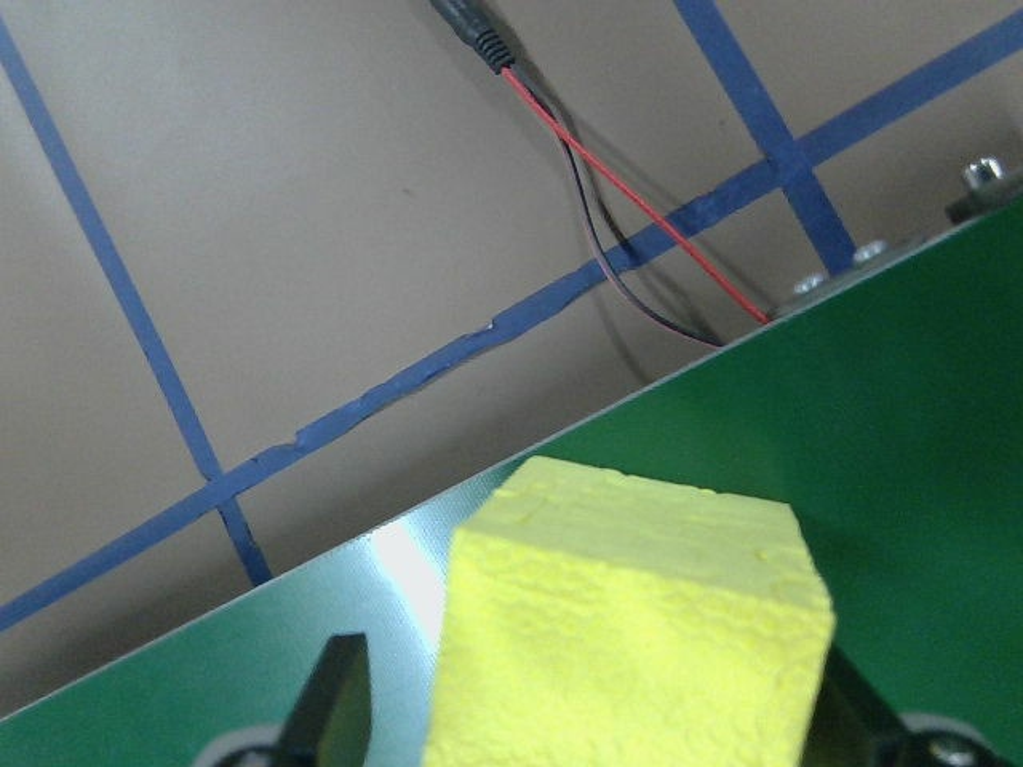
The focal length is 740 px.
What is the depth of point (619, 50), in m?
0.237
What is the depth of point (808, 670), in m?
0.121
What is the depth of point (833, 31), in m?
0.219
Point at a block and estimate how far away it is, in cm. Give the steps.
Pixel: (640, 641)
Edge pixels: (445, 607), (827, 652)
Span in pixels = √((827 - 445)² + (652 - 607)²) = 385 px
Physical span ≈ 6.6 cm
Distance from the camera = focal length · physical span / span in pixels = 740 · 6.6 / 385 = 12.7 cm
